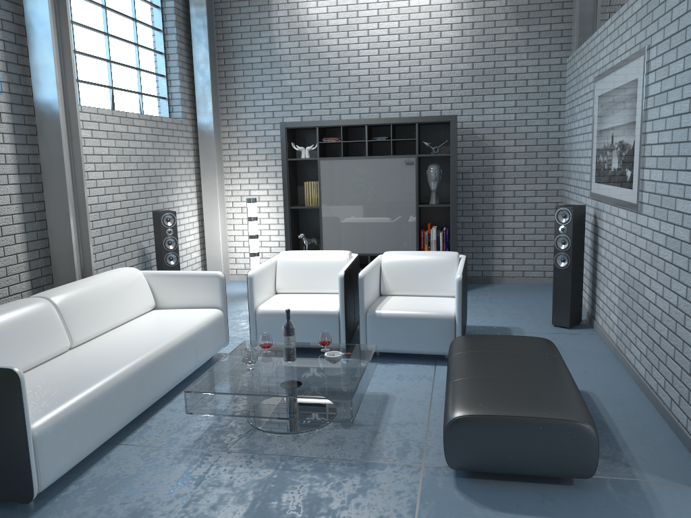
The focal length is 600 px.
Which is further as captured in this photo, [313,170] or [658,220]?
[313,170]

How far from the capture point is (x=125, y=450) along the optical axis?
3.15 meters

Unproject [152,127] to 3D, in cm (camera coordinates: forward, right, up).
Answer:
(626, -202, 137)

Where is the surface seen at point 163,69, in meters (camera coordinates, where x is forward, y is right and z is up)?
(6.85, -2.08, 2.17)

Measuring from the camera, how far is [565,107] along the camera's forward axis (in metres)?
6.57

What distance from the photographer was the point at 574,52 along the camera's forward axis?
6067mm

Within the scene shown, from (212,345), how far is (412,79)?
13.3ft

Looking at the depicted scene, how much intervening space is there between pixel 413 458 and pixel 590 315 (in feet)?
9.70

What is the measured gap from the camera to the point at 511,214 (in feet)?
22.6

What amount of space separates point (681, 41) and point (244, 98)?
17.0 ft

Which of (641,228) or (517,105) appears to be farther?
(517,105)

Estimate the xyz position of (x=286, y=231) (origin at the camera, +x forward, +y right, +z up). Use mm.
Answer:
(6815, -672, 311)

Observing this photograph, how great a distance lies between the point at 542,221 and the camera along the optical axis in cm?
685

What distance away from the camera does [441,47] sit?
674 cm

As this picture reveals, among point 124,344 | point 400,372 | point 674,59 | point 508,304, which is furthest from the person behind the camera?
point 508,304

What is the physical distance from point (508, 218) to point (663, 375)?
146 inches

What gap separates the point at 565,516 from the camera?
246cm

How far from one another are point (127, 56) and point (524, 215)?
4.64 metres

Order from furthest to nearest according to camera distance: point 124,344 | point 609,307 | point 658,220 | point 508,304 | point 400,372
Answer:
point 508,304 → point 609,307 → point 400,372 → point 124,344 → point 658,220

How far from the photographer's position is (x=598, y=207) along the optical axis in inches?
196

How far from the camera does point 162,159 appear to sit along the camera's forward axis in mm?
6473

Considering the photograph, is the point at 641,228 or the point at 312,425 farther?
the point at 641,228

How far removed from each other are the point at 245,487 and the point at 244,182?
5.16 metres
